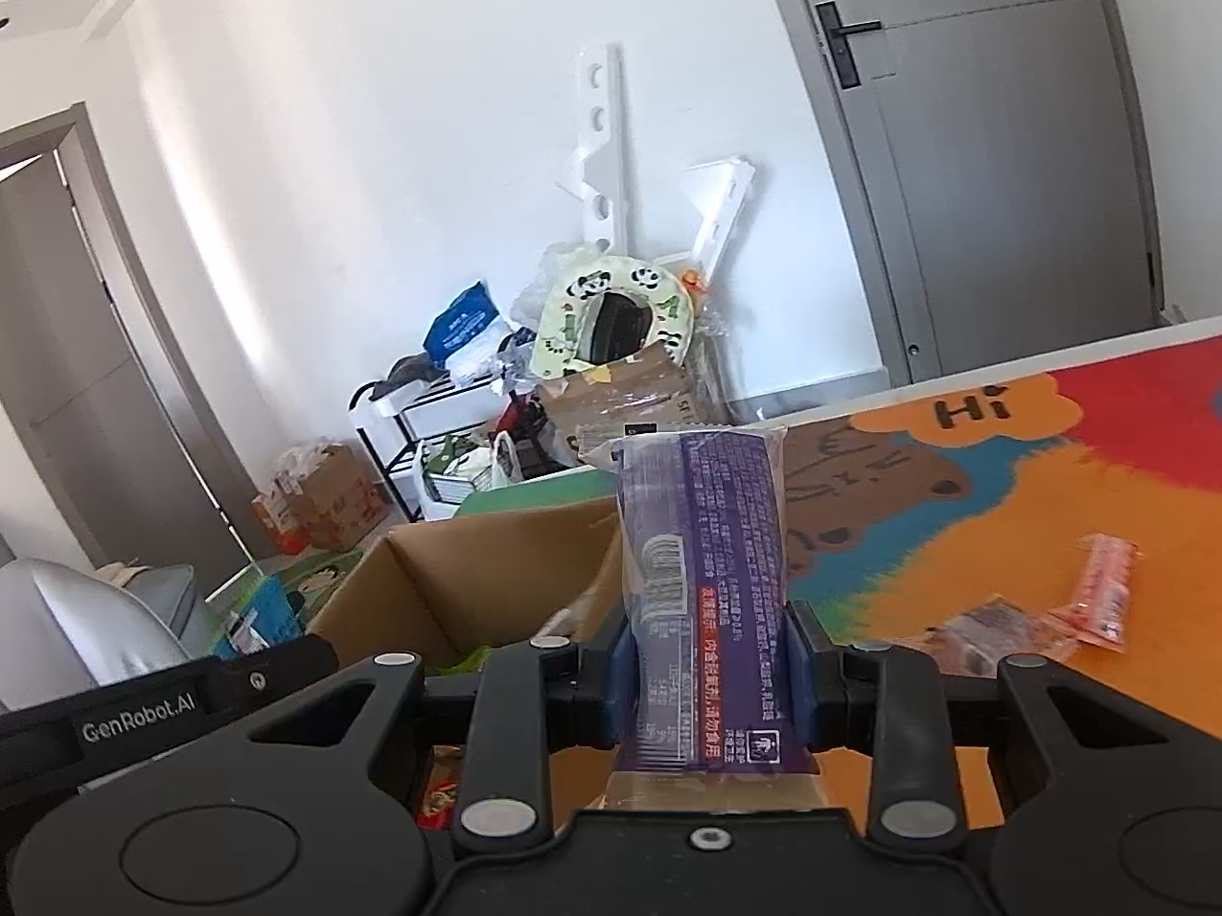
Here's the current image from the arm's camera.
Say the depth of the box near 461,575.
35.2 centimetres
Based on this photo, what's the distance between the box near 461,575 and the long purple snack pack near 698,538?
25.2 centimetres
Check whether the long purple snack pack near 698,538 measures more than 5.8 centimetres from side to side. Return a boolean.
false
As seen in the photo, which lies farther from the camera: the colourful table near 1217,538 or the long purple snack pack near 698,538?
the colourful table
